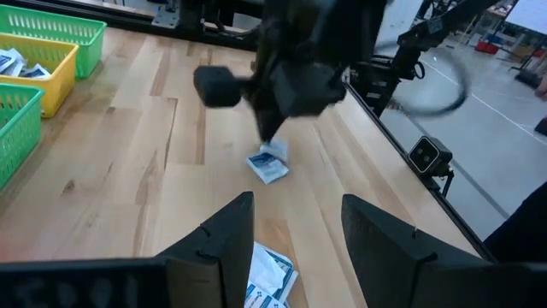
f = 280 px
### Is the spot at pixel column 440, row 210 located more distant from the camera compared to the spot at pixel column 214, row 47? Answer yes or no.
No

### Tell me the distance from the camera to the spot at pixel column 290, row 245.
26.8 cm or so.

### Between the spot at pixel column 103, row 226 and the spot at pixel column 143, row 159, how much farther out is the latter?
The spot at pixel column 143, row 159 is 6.2 cm farther back.

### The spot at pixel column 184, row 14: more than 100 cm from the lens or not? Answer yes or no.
No

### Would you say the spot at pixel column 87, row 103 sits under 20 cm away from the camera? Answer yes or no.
No

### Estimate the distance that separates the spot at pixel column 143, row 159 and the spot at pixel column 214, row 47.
It's about 42.6 cm.

